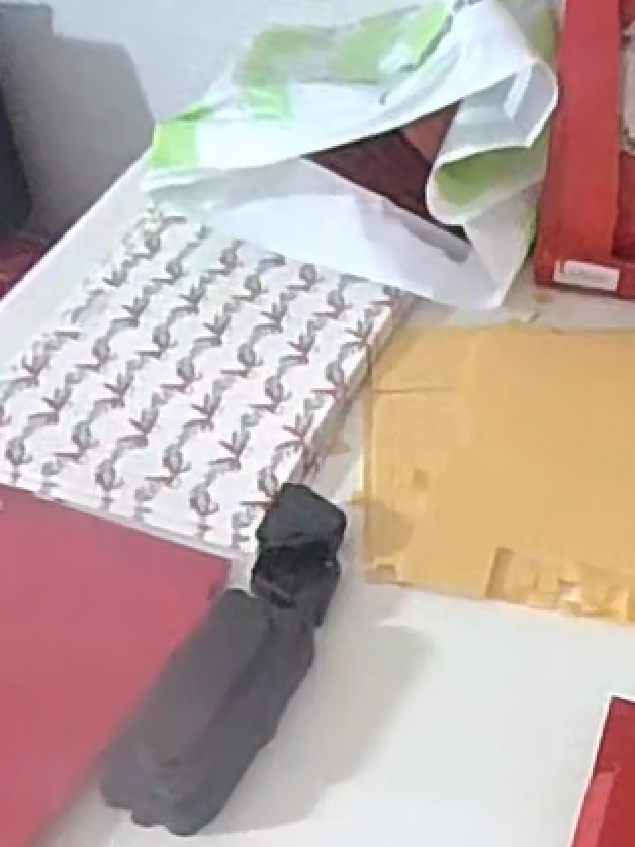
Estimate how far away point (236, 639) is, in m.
0.483
